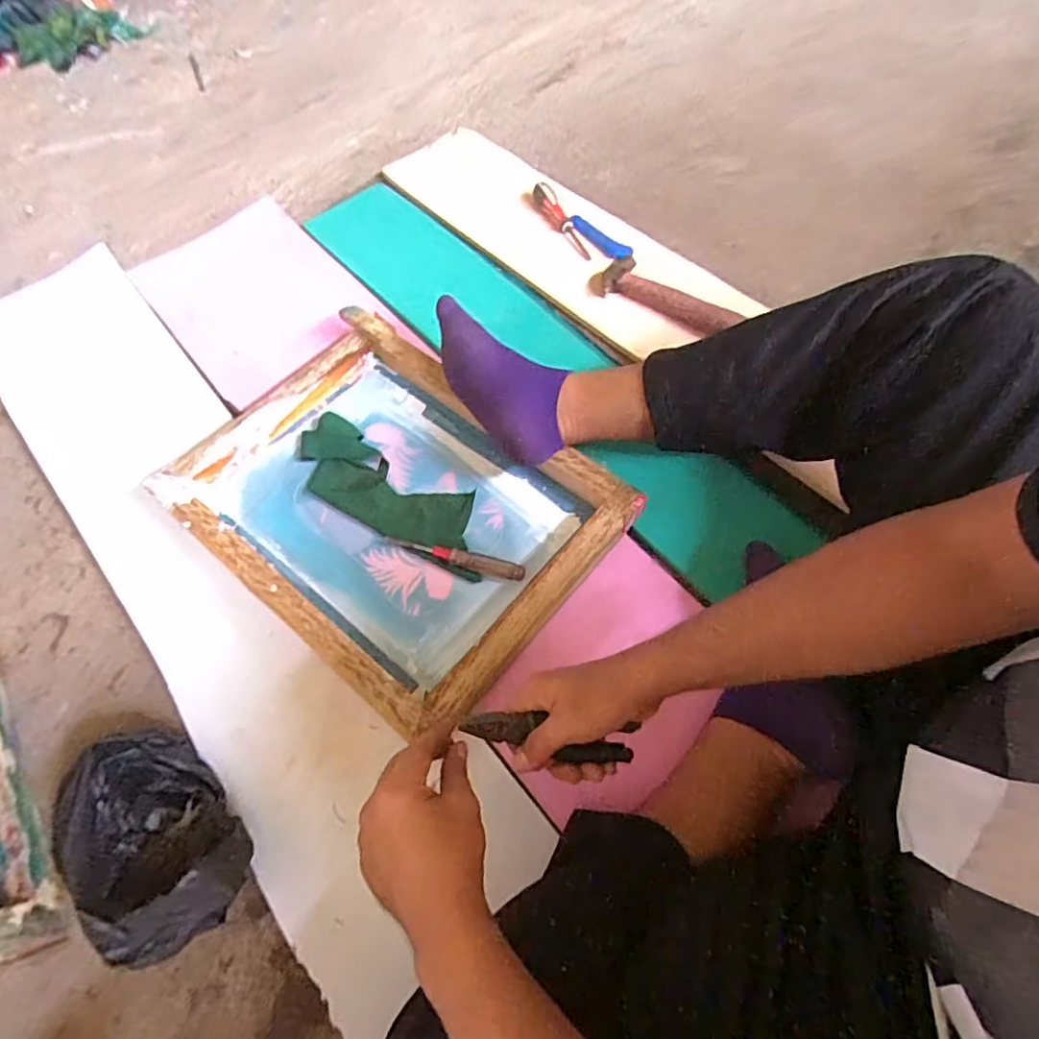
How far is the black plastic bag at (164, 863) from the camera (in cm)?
56.0
